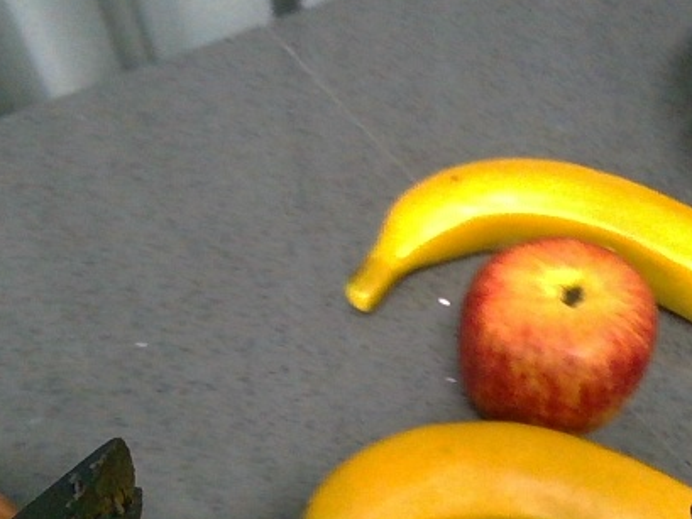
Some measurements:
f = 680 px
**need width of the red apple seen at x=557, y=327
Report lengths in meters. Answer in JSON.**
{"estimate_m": 0.063}

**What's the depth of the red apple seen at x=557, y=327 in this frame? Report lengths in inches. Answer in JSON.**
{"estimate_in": 8.6}

